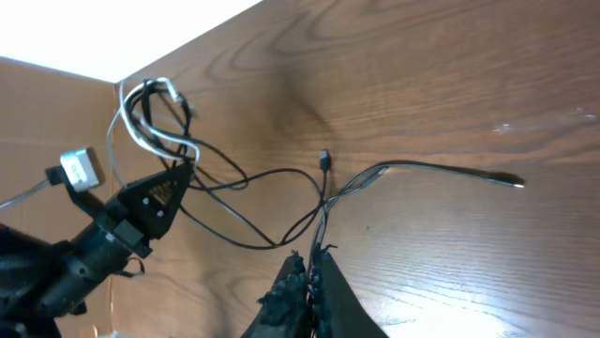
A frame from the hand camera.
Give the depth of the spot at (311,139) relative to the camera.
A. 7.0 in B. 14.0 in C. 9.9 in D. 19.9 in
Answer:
D. 19.9 in
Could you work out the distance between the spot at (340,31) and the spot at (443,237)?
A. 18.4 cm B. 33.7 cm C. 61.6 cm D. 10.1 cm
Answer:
B. 33.7 cm
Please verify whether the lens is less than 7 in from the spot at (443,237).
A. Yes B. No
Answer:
B. No
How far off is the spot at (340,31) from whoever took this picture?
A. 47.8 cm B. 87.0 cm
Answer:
A. 47.8 cm
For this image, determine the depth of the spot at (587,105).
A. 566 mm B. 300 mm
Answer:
B. 300 mm
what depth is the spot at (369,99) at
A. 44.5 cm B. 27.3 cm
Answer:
A. 44.5 cm
